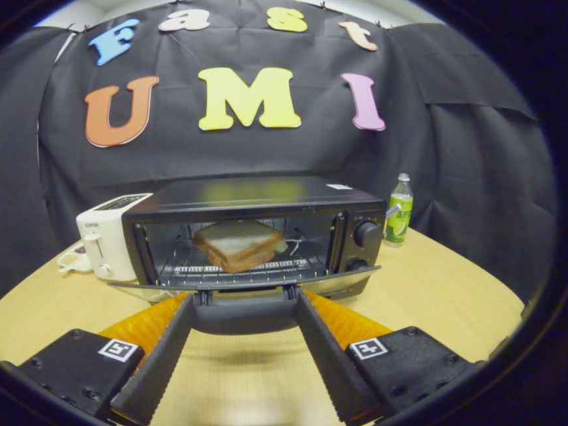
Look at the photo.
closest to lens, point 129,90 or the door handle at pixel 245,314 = the door handle at pixel 245,314
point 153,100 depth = 0.55 metres
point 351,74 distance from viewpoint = 0.70 metres
